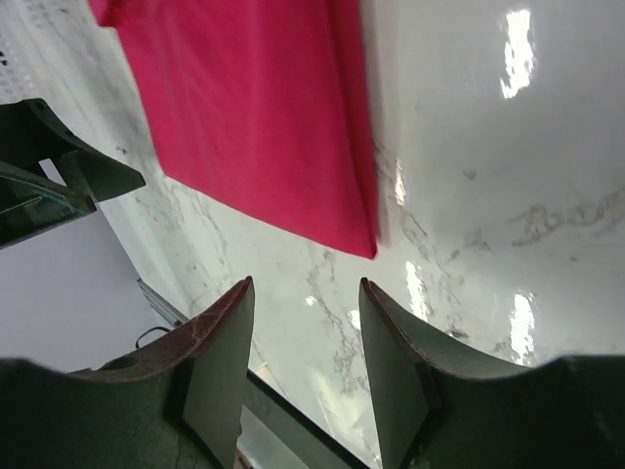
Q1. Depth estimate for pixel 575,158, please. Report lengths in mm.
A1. 103

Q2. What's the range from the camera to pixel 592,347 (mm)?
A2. 127

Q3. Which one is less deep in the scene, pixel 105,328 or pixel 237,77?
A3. pixel 237,77

